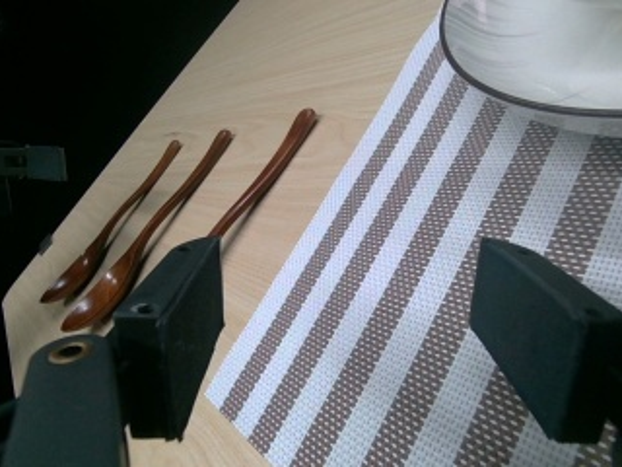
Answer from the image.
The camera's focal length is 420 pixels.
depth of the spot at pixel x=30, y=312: 41.9 cm
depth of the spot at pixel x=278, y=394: 15.3 cm
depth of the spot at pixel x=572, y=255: 11.5 cm
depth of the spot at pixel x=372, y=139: 20.8 cm
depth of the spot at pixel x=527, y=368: 7.2 cm
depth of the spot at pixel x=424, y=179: 16.8 cm
